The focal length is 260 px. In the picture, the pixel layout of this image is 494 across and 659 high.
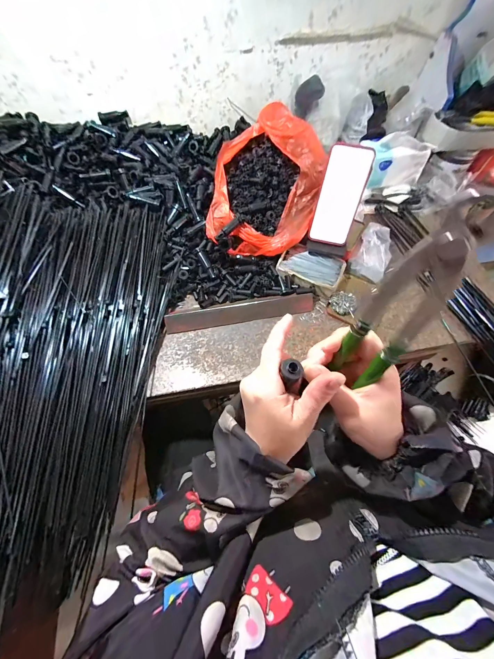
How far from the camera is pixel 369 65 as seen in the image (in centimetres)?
63.1

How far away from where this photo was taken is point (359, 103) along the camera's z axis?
0.607 meters

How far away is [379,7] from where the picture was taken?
1.811ft

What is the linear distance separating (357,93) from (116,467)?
3.040 ft

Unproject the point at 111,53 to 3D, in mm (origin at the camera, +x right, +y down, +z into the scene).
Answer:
(-283, -576, 531)

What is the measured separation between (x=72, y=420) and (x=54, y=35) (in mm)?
718

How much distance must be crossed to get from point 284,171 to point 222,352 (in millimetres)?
390

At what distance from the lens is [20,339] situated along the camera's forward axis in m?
0.382

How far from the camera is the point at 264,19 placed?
530mm

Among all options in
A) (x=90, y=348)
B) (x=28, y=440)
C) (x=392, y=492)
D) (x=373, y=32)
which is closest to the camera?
(x=392, y=492)

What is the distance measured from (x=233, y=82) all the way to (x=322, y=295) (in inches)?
21.86

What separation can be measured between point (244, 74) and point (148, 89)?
226 mm

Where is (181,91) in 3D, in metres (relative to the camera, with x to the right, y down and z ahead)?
(-0.154, -0.557, 0.598)

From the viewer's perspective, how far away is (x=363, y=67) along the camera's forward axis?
0.630m

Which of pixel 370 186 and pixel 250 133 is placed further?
pixel 370 186

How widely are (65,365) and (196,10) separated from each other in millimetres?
706

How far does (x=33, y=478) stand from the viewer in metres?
0.331

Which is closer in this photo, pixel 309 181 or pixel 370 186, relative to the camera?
pixel 309 181

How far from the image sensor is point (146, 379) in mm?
432

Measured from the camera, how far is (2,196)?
43.5 cm

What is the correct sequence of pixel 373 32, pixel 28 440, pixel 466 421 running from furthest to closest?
pixel 466 421, pixel 373 32, pixel 28 440

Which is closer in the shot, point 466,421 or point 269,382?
point 269,382

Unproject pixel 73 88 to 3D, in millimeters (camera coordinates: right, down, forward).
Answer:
(-379, -527, 557)
